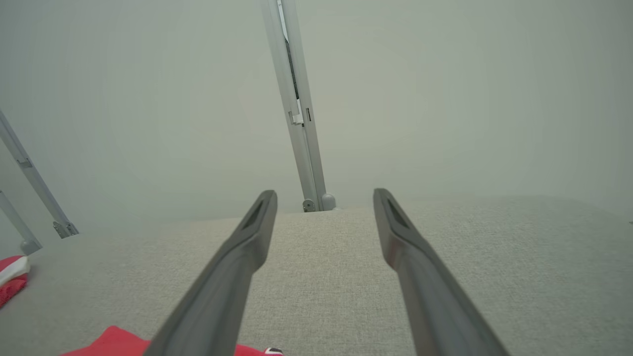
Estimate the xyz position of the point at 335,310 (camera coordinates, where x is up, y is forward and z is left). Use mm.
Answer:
(-131, 239, -19)

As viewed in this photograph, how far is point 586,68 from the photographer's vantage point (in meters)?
0.512

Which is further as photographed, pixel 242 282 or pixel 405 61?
pixel 405 61

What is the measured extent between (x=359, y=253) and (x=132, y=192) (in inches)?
34.06

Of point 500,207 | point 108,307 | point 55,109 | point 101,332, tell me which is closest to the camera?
point 101,332

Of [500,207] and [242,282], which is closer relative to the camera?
[242,282]

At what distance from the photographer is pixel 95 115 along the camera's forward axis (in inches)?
28.56

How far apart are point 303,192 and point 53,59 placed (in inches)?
33.03

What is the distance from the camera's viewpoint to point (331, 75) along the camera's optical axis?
23.70 inches

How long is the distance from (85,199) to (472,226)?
120.2 cm

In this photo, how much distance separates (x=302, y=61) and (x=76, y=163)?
86.0 centimetres

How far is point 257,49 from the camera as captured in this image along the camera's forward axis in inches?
23.25

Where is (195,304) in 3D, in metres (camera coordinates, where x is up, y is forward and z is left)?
(-0.032, 0.061, 0.031)

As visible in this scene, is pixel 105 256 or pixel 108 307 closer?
pixel 108 307

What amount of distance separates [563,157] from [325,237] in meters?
0.675

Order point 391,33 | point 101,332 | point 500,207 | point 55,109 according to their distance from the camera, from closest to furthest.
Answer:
point 101,332 → point 500,207 → point 391,33 → point 55,109

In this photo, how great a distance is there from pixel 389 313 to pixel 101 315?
331 millimetres

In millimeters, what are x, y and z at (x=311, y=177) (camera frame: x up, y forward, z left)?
(1, 723, 15)

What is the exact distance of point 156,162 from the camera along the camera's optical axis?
76.4 cm

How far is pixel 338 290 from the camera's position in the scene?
261 mm

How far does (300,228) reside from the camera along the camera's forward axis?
0.390 m

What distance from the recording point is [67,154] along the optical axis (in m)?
0.803

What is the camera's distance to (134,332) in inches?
9.81
